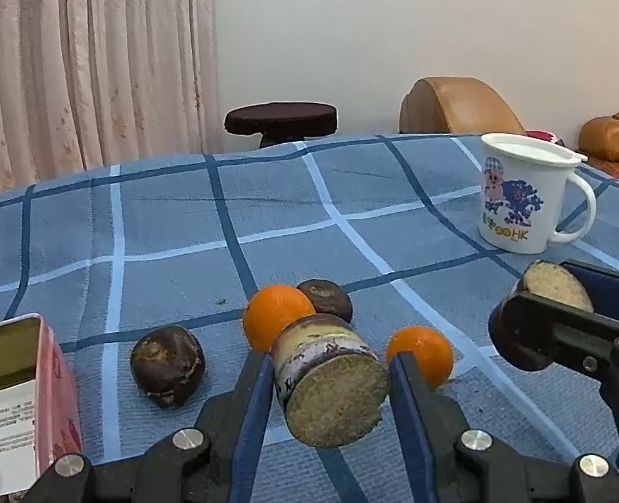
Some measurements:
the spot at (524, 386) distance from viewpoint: 198 millimetres
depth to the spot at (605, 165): 1829 millimetres
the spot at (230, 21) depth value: 2265 millimetres
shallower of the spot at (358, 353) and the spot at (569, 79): the spot at (358, 353)
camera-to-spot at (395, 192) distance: 426 millimetres
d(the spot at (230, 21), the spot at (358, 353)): 2684 millimetres
